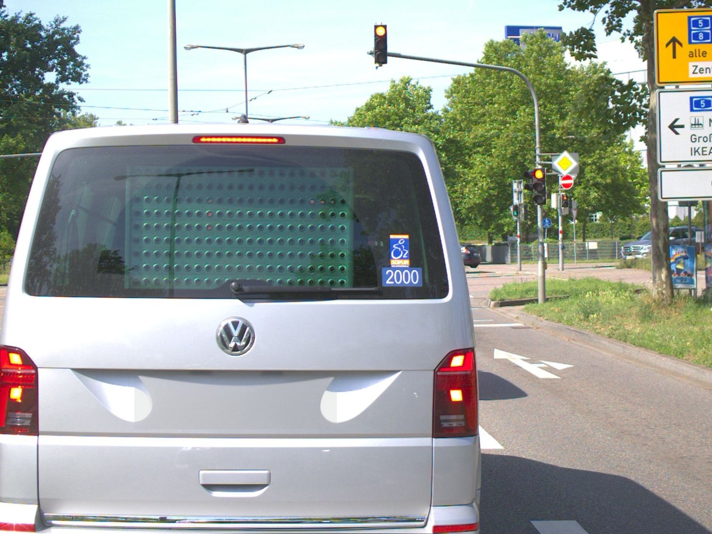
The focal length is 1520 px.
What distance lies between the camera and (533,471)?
10.2 metres

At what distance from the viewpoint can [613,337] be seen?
23037mm

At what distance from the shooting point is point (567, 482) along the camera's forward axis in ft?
32.1

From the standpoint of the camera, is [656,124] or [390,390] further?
[656,124]

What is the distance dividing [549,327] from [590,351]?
5888 mm

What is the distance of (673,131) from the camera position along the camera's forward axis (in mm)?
23443

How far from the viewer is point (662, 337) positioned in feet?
71.4

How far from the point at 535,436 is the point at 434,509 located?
272 inches

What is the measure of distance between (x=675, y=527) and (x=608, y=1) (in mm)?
20434

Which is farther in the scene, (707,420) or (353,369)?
(707,420)

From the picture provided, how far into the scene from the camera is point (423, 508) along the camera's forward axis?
5406 millimetres

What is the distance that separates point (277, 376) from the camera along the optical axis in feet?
17.7

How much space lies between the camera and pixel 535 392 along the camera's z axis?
620 inches

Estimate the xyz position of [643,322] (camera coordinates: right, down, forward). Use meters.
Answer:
(4.72, 0.91, 25.15)

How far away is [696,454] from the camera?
439 inches

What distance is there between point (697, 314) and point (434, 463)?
21806 millimetres

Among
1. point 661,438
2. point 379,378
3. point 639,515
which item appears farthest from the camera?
point 661,438

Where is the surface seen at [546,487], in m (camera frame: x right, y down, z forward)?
(1.19, 1.37, 9.58)

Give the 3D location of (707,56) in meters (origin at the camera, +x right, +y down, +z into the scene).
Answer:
(5.37, -3.19, 23.37)

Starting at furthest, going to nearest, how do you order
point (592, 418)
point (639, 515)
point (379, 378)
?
point (592, 418)
point (639, 515)
point (379, 378)

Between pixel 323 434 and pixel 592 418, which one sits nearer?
pixel 323 434

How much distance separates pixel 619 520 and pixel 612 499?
0.71 m

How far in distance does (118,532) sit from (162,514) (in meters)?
0.17
